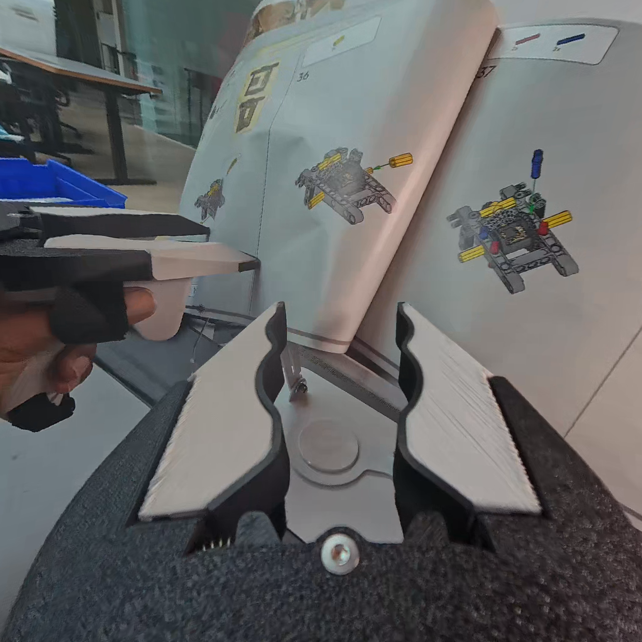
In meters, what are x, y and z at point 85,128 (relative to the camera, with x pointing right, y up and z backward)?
(-2.736, 2.242, -4.301)

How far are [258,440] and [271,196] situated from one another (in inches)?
7.28

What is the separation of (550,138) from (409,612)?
0.20m

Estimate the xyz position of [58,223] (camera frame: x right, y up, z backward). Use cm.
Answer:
(-14.6, 5.4, -20.4)

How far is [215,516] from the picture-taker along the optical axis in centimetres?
6.1

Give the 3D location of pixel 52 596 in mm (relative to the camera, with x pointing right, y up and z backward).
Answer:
(-40, -42, -51)

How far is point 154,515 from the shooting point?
0.201ft

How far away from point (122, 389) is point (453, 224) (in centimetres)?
35.3

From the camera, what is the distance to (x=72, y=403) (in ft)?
0.70

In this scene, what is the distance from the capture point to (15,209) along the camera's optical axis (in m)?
0.19

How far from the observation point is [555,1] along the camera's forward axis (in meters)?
0.17

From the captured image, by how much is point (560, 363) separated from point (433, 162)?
0.404ft

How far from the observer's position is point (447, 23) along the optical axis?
0.17 m

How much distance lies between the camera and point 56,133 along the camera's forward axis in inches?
128.84

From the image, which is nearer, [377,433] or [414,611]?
[414,611]

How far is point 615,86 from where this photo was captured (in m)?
0.15

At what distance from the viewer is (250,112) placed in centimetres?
25.0

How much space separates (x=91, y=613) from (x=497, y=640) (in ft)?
0.19

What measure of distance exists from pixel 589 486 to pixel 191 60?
5.91 metres
